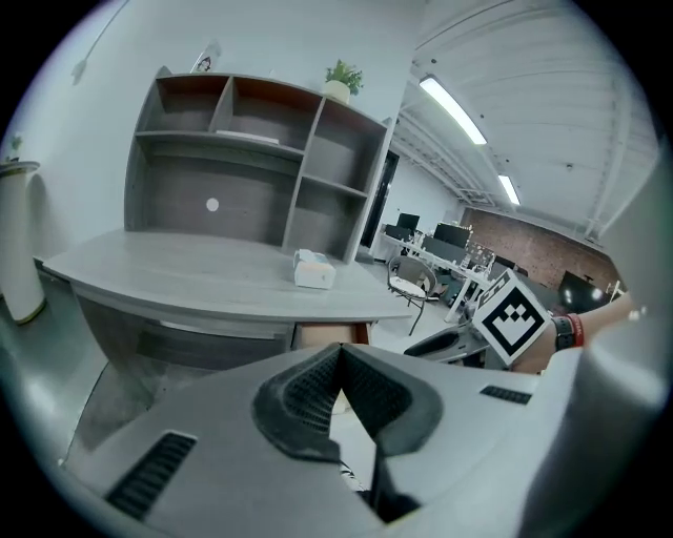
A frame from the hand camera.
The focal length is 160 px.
[request] Estimate how far from the lens the spot at (386, 228) is.
[reply] 3493mm.
[request] distance the spot at (268, 326) and the spot at (463, 204)
[reply] 6111mm.
[request] what depth is the spot at (410, 265) at
[reply] 1667mm.
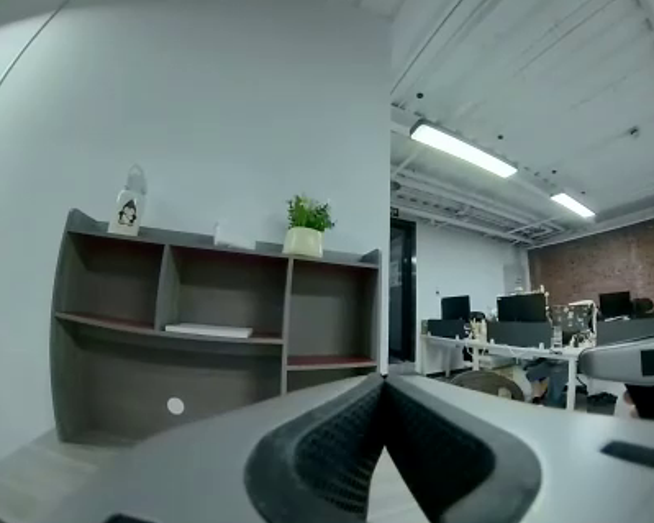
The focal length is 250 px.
[request] Estimate how far from the lens the spot at (186, 372) is.
[reply] 631mm.
[request] distance the spot at (561, 241) and the spot at (526, 371)
[reply] 3425mm.
[request] what depth is the spot at (561, 241) at
[reply] 3607mm.
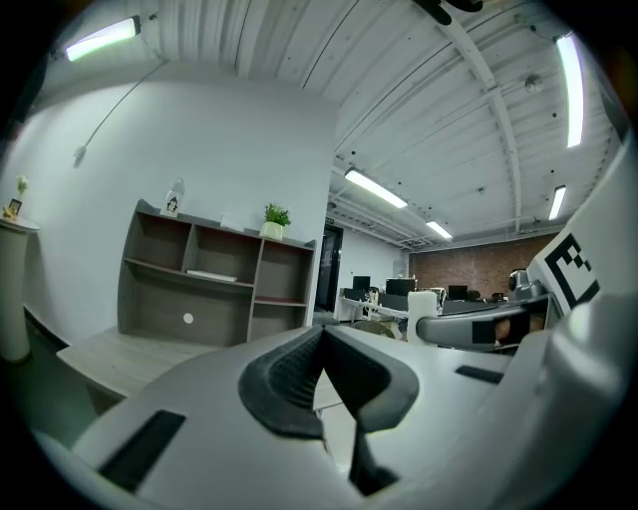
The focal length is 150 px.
[request] Estimate how far from the lens the spot at (389, 348) is.
[reply] 66mm.
[request] distance the spot at (370, 257) and the spot at (389, 348)
[reply] 4657mm.
[request] what depth is the spot at (285, 163) at
[reply] 836mm.
